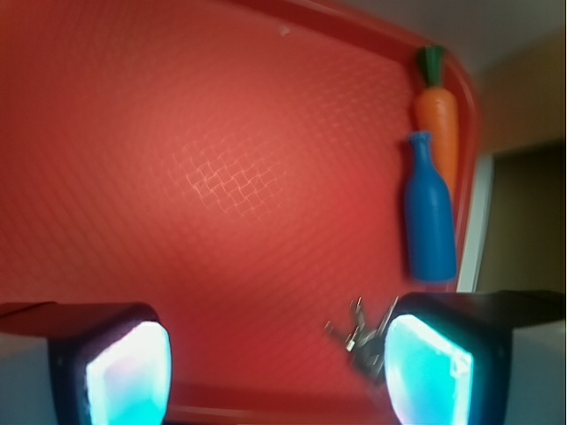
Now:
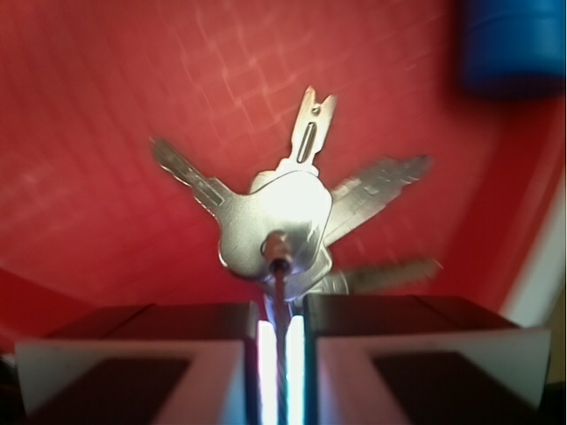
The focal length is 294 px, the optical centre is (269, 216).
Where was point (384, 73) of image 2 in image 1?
[385, 268]
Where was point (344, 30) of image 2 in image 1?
[369, 257]
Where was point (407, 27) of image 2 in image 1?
[391, 249]
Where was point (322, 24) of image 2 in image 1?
[361, 257]
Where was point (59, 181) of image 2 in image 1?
[271, 336]
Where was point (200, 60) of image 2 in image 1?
[321, 279]
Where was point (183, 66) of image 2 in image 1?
[315, 283]
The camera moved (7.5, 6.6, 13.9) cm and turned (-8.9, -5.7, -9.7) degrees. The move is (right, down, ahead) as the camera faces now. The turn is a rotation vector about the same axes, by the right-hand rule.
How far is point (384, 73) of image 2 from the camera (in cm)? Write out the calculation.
Same point in image 1: (385, 268)
Lens distortion: small
Without the rotation = (385, 268) rotated by (8.9, 5.7, 9.7) degrees = (410, 245)
Shift in y = 245 - 73 = 172 px
Pixels from centre = 245 - 216 = 29 px
Depth = (focal length * move down - pixels from centre * move ahead) / shift = (294 * 6.6 - 29 * 13.9) / 172 = (1940.4 - 403.1) / 172 = 1537.3 / 172 = 8.9 cm
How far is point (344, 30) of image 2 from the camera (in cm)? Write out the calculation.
Same point in image 1: (369, 257)
Lens distortion: too large to triangulate
Depth by eye: about 8.2 cm
